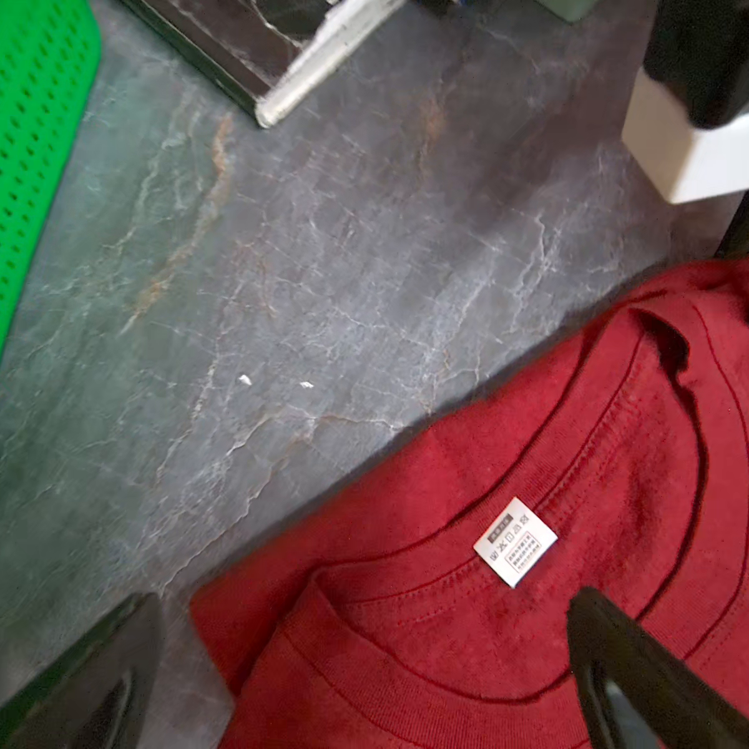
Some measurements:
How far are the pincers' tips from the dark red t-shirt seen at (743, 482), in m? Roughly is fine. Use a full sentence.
The Euclidean distance from the gripper fingertips to the dark red t-shirt seen at (743, 482) is 0.16 metres.
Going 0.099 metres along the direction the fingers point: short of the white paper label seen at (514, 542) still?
no
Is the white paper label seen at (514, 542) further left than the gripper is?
no
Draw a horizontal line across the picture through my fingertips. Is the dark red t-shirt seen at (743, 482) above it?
Yes.
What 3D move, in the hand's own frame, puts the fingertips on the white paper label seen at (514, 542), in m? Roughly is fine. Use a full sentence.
The TCP reaches the white paper label seen at (514, 542) after a tool-frame translation of 0.06 metres right, 0.04 metres down and 0.05 metres forward.
